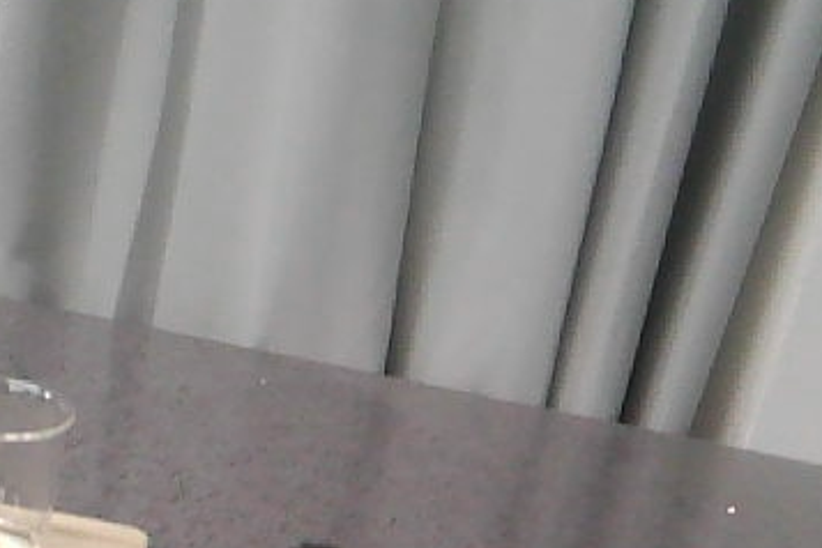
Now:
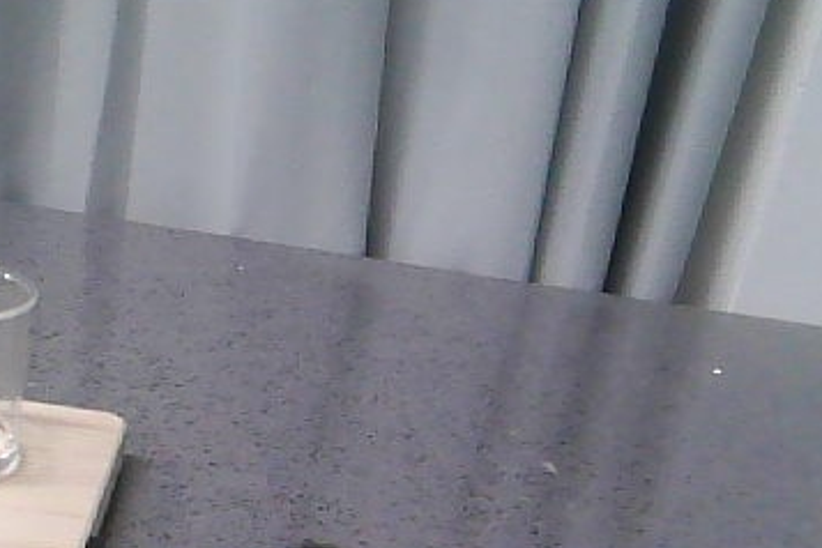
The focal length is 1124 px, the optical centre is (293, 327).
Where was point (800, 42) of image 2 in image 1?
[815, 190]
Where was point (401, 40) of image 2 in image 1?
[429, 169]
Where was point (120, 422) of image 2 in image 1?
[144, 537]
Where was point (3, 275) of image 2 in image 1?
[43, 393]
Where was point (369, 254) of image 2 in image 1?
[389, 372]
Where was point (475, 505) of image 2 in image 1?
out of view
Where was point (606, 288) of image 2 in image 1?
[623, 418]
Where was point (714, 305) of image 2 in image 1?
[731, 440]
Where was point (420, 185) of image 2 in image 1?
[441, 308]
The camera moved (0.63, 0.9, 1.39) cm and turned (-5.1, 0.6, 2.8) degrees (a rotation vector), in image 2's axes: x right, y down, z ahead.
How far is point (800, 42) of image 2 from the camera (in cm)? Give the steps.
In image 1: (815, 190)
Lens distortion: small
Corrected for the turn = (815, 190) rotated by (5.1, -0.6, -2.8) degrees = (799, 62)
Parallax in y = 62 - 42 = 20 px
Pixels from centre = 62 - 327 = -265 px
Depth = (focal length · move down - pixels from centre · move ahead) / parallax = (1124 · 0.9 - (-265) · 1.39) / 20 = (1011.6 - (-368.35)) / 20 = 1379.95 / 20 = 69.0 cm
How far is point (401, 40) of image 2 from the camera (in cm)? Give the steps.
In image 1: (429, 169)
Lens distortion: small
Corrected for the turn = (429, 169) rotated by (5.1, -0.6, -2.8) degrees = (409, 59)
Parallax in y = 59 - 40 = 19 px
Pixels from centre = 59 - 327 = -268 px
Depth = (focal length · move down - pixels from centre · move ahead) / parallax = (1124 · 0.9 - (-268) · 1.39) / 19 = (1011.6 - (-372.52)) / 19 = 1384.12 / 19 = 72.8 cm
